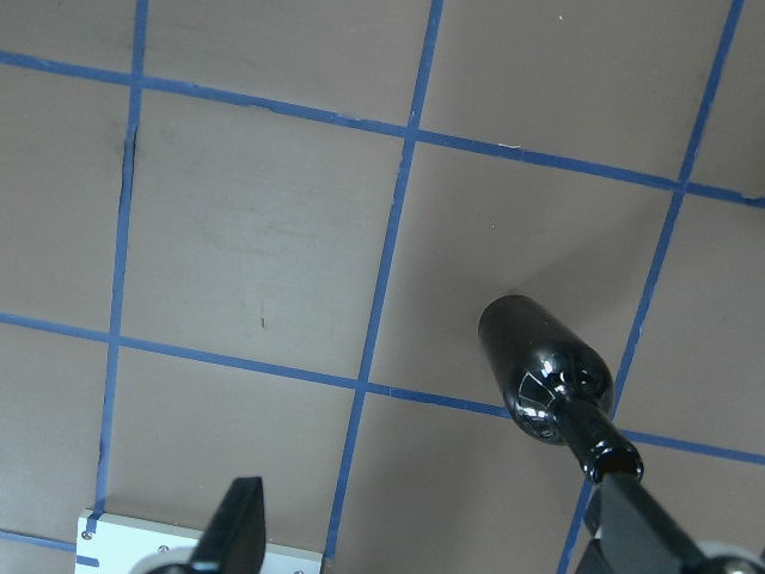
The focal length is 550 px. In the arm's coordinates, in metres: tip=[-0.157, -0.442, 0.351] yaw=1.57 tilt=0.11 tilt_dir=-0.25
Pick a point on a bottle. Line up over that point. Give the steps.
Bottle: pixel (556, 385)
Going straight down, the gripper lands at: (410, 268)
Offset right in the picture: about 0.089 m
Offset up in the picture: about -0.044 m
Picture right, in the arm's axes = (cos(yaw), sin(yaw)) = (cos(1.57), sin(1.57)) = (0.001, 1.000)
Picture up, in the arm's axes = (-sin(yaw), cos(yaw)) = (-1.000, 0.001)
Move = offset right * picture right + offset up * picture up = 0.089 * (0.001, 1.000) + (-0.044) * (-1.000, 0.001) = (0.044, 0.089) m
Goal = tip + move = (-0.157, -0.442) + (0.044, 0.089) = (-0.113, -0.353) m
Distance to move = sqrt(0.044^2 + 0.089^2) = 0.099 m
Lined up to begin with (within 0.02 m)? 0.099 >= 0.02, so no
